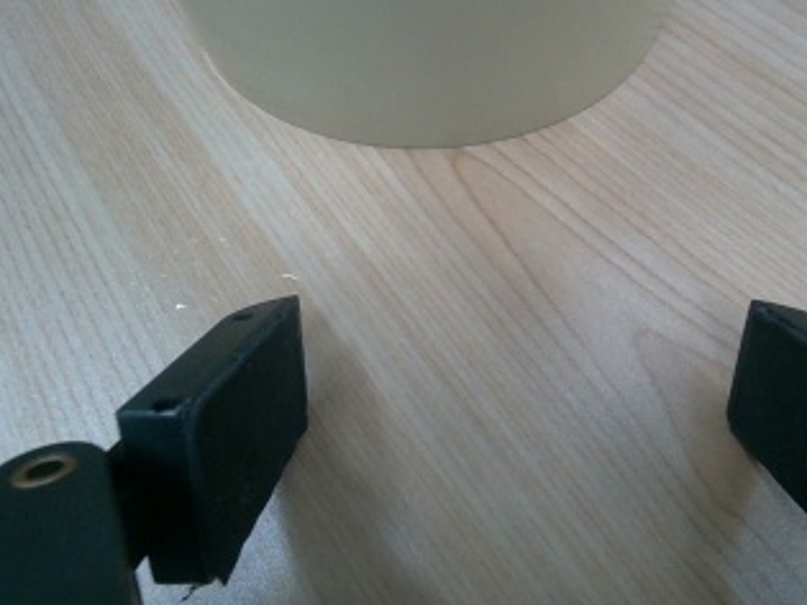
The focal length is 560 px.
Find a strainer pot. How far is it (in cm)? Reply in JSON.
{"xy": [426, 65], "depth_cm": 11.1}
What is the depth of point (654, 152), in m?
0.132
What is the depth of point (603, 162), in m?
0.131
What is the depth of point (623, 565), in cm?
9.0
